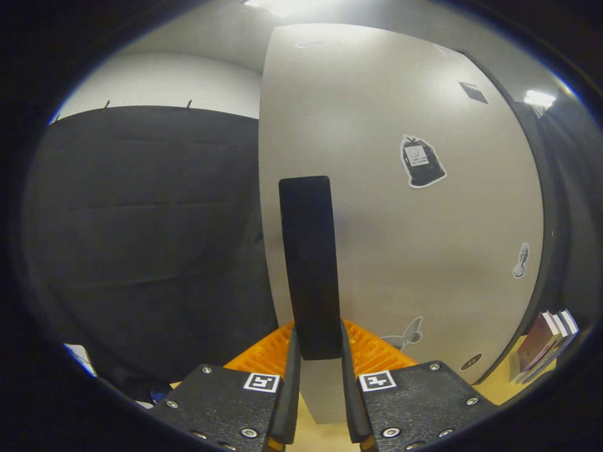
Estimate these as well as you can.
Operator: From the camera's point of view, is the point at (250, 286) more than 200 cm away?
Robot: no
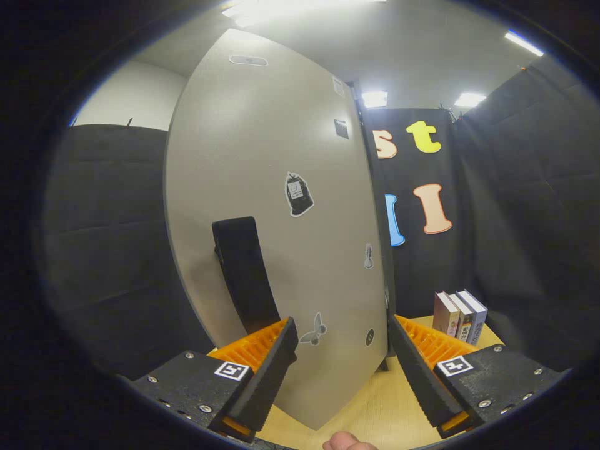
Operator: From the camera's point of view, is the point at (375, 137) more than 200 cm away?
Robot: no
